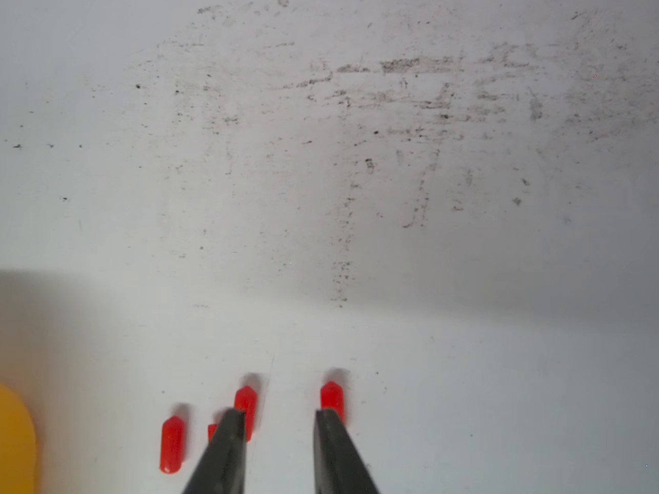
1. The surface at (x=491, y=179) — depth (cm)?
21.1 cm
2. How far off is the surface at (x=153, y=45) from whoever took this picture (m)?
0.224 m
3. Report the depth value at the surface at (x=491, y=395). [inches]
7.5 in
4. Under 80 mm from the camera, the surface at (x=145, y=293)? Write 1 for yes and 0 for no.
0
